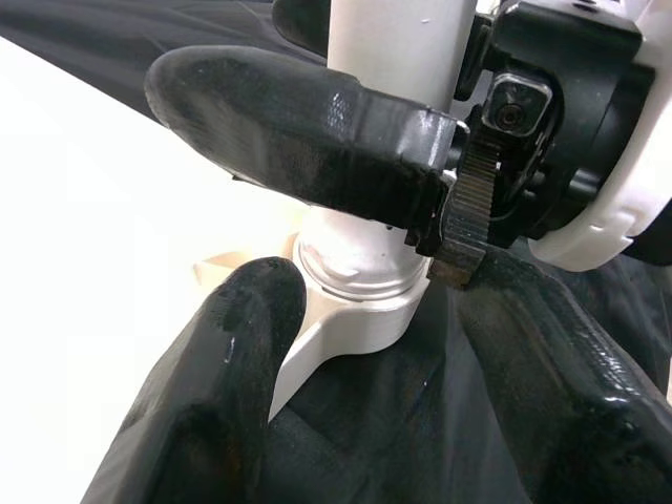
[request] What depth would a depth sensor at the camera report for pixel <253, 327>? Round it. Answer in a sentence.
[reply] I'd say 0.07 m.
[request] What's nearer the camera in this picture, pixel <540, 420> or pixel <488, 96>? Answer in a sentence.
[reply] Pixel <540, 420> sits closer.
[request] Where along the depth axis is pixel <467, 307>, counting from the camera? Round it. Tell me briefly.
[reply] Roughly 0.08 m.
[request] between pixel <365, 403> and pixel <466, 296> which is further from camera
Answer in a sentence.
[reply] Pixel <365, 403> is further.
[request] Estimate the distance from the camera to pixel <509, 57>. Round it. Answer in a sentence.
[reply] I'd say 0.09 m.
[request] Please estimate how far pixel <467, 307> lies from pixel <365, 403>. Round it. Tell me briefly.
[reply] Just about 0.11 m.
